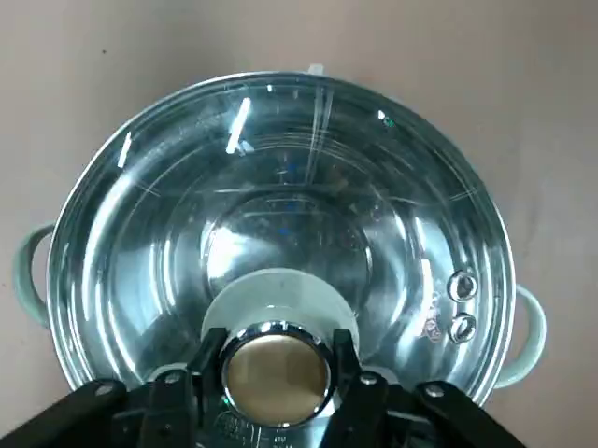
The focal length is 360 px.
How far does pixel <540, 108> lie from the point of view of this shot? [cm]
30.7
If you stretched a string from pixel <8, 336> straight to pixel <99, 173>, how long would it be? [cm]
26.8
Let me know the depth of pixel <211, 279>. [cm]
25.2
